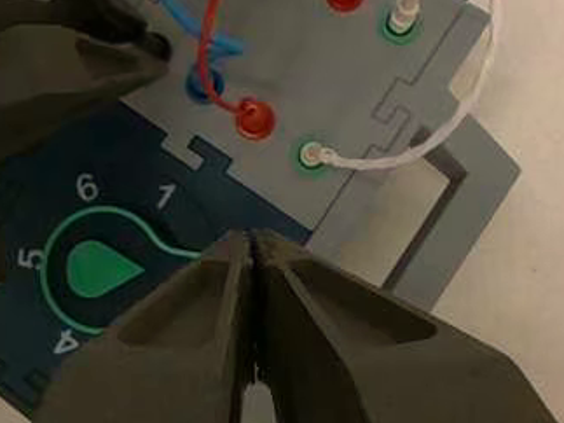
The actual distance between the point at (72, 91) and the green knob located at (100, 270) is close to 7.4 cm.
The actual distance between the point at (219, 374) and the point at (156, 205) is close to 18.1 cm.
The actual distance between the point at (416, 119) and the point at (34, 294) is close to 14.6 cm.
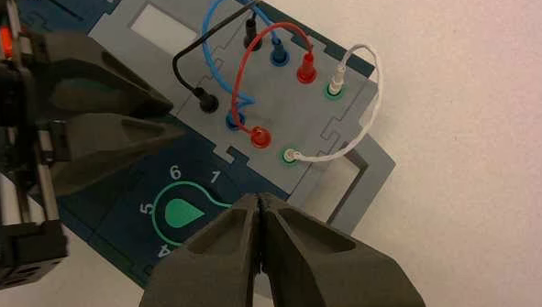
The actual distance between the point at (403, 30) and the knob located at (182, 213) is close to 26.6 cm.
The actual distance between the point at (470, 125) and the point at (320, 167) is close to 16.9 cm.
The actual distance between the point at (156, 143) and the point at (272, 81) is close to 10.8 cm.
